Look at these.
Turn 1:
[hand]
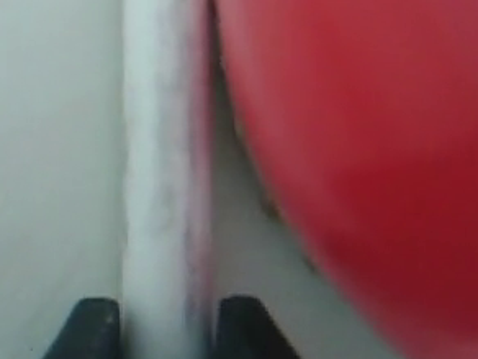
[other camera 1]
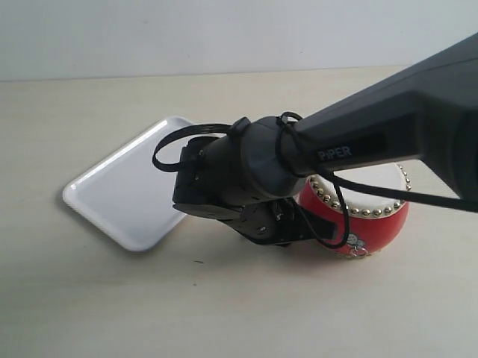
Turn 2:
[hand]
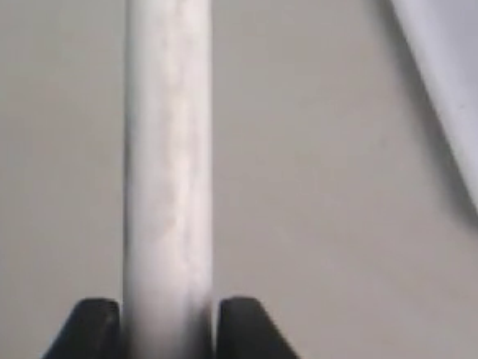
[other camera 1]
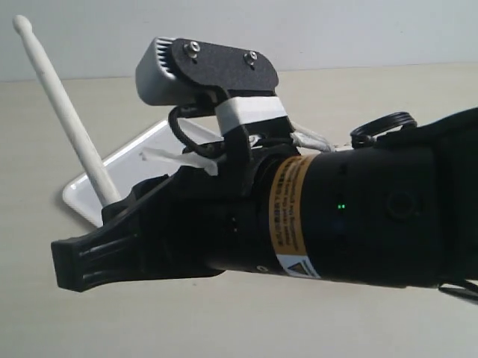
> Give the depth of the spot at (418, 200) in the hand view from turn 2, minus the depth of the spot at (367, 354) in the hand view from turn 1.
23.5 centimetres.
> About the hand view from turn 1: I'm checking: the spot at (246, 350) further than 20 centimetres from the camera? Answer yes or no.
No.
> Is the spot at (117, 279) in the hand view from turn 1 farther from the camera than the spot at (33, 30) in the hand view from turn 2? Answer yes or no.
No.
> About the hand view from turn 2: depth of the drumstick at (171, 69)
Approx. 11.2 centimetres.
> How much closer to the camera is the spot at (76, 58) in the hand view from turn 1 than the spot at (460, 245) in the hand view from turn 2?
22.8 centimetres.
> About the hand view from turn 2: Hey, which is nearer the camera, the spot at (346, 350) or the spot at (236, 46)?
The spot at (346, 350).
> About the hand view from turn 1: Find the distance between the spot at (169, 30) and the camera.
Approx. 12.0 centimetres.
